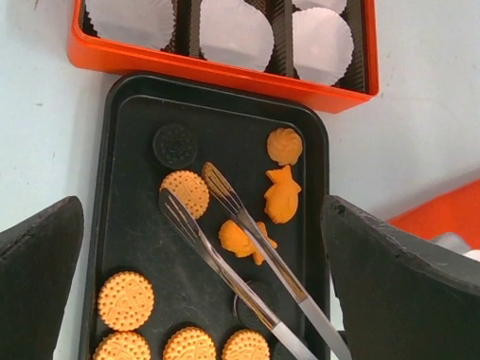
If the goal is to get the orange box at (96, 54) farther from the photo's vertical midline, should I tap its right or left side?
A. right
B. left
A.
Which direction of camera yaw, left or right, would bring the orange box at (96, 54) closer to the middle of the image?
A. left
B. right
A.
